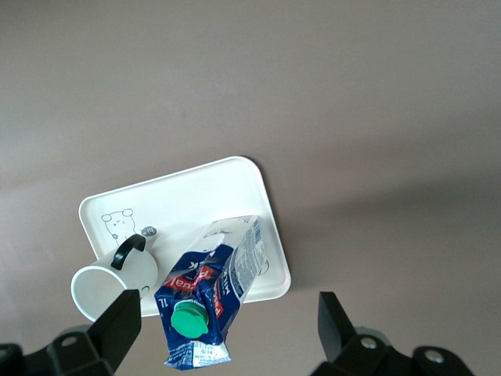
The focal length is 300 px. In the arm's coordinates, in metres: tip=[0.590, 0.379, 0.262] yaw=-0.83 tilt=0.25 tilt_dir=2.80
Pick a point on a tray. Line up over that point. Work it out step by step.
Tray: at (169, 207)
Where the gripper would land: (284, 189)
Offset right in the image ~ -0.172 m
Offset up in the image ~ -0.035 m
Image right, in the arm's axes = (cos(yaw), sin(yaw)) = (cos(-0.83), sin(-0.83)) = (0.675, -0.738)
Image up, in the arm's axes = (-sin(yaw), cos(yaw)) = (0.738, 0.675)
Move = offset right * image right + offset up * image up = -0.172 * (0.675, -0.738) + (-0.035) * (0.738, 0.675) = (-0.142, 0.103) m
New position = tip + move = (0.590, 0.379) + (-0.142, 0.103) = (0.448, 0.482) m
Distance to move = sqrt((-0.142)**2 + 0.103**2) = 0.175 m
Lined up before moving (within 0.02 m)? 0.175 >= 0.02, so no
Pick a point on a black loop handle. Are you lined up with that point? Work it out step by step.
Black loop handle: at (136, 242)
Where the gripper would land: (284, 189)
Offset right in the image ~ -0.205 m
Offset up in the image ~ -0.075 m
Image right, in the arm's axes = (cos(yaw), sin(yaw)) = (cos(-0.83), sin(-0.83)) = (0.675, -0.738)
Image up, in the arm's axes = (-sin(yaw), cos(yaw)) = (0.738, 0.675)
Move = offset right * image right + offset up * image up = -0.205 * (0.675, -0.738) + (-0.075) * (0.738, 0.675) = (-0.194, 0.101) m
New position = tip + move = (0.590, 0.379) + (-0.194, 0.101) = (0.396, 0.480) m
Distance to move = sqrt((-0.194)**2 + 0.101**2) = 0.219 m
Lined up (within 0.02 m)? 0.219 >= 0.02, so no
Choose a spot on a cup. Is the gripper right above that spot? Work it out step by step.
Cup: at (129, 268)
Where the gripper would land: (284, 189)
Offset right in the image ~ -0.210 m
Offset up in the image ~ -0.108 m
Image right, in the arm's axes = (cos(yaw), sin(yaw)) = (cos(-0.83), sin(-0.83)) = (0.675, -0.738)
Image up, in the arm's axes = (-sin(yaw), cos(yaw)) = (0.738, 0.675)
Move = offset right * image right + offset up * image up = -0.210 * (0.675, -0.738) + (-0.108) * (0.738, 0.675) = (-0.221, 0.082) m
New position = tip + move = (0.590, 0.379) + (-0.221, 0.082) = (0.369, 0.461) m
Distance to move = sqrt((-0.221)**2 + 0.082**2) = 0.236 m
Lined up (within 0.02 m)? 0.236 >= 0.02, so no
